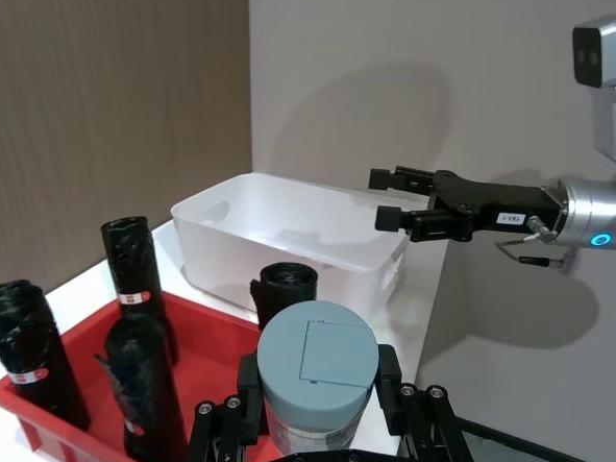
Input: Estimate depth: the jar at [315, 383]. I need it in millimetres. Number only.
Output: 164
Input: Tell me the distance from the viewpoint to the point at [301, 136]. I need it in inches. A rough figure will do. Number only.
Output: 37
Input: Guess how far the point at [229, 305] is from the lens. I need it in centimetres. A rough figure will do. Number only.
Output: 56
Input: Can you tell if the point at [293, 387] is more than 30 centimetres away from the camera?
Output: Nope.
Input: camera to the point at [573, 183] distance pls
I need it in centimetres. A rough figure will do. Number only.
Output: 33
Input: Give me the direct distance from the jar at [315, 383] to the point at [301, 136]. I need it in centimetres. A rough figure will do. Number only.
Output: 83
